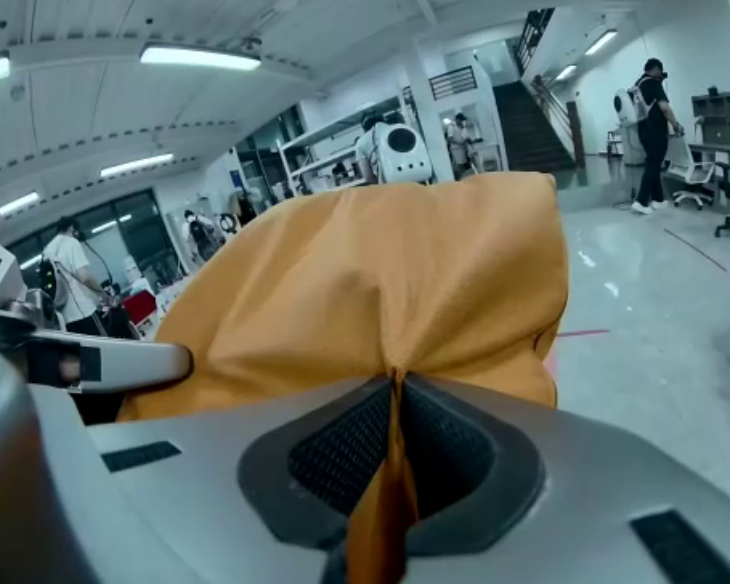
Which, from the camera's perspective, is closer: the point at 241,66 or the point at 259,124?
the point at 241,66

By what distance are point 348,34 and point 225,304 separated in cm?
362.3

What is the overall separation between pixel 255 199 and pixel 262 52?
375.3cm

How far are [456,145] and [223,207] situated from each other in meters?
5.129

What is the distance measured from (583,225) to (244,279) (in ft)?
10.189

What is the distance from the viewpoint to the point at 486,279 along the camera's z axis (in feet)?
0.364

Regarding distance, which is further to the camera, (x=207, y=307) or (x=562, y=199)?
(x=562, y=199)

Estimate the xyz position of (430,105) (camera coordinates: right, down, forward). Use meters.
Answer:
(0.753, -2.257, 2.349)

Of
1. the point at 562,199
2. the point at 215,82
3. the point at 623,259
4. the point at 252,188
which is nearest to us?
the point at 623,259

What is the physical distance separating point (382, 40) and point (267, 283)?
147.65 inches

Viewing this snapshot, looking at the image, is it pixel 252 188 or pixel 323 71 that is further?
pixel 252 188

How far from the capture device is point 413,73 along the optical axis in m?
2.225

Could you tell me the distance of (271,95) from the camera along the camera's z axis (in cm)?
301.4

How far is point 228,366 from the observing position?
0.487 ft

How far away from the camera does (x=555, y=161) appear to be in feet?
10.648

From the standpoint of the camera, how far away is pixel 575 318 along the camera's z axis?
1.118 meters

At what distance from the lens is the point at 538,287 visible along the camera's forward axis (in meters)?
0.111

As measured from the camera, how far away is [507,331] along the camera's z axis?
0.109 m

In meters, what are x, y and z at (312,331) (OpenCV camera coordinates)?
(-0.028, 0.021, 0.131)

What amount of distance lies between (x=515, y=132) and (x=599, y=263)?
377.6cm

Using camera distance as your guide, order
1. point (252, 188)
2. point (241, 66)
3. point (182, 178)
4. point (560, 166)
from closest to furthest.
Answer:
point (241, 66), point (560, 166), point (182, 178), point (252, 188)

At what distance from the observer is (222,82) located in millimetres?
2207

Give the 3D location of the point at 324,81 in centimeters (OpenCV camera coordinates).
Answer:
(-68.8, -304.5, 278.9)
